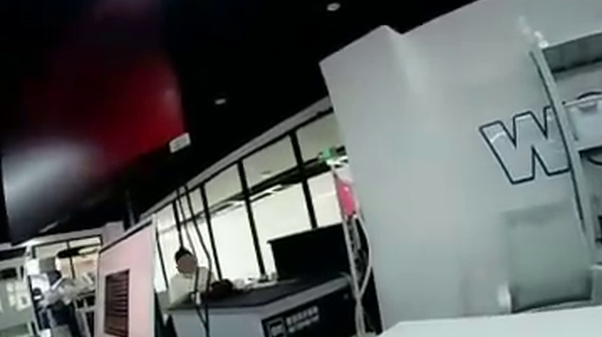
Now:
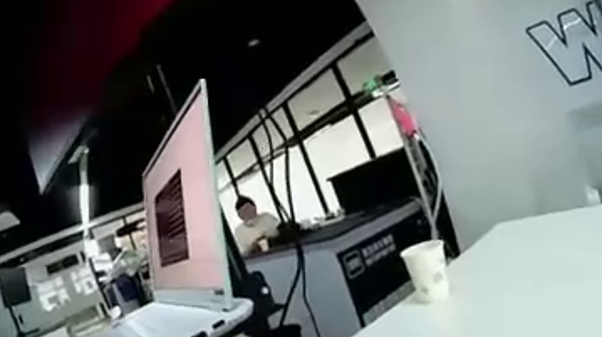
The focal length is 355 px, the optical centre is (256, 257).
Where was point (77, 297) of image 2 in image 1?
[10, 310]
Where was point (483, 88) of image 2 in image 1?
[427, 179]
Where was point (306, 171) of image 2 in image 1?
[248, 230]
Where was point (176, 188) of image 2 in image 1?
[124, 279]
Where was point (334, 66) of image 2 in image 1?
[293, 133]
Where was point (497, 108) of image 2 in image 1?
[436, 199]
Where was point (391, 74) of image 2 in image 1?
[343, 149]
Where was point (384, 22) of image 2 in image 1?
[344, 103]
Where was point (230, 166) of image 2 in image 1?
[177, 211]
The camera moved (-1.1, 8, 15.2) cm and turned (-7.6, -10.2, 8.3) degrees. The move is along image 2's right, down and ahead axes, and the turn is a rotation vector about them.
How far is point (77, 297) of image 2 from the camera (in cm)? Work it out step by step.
In image 1: (10, 310)
Lens distortion: too large to triangulate
Depth by eye ~ 586.6 cm
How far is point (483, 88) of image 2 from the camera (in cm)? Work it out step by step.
In image 1: (427, 179)
Lens distortion: too large to triangulate
Depth by eye ~ 179.0 cm
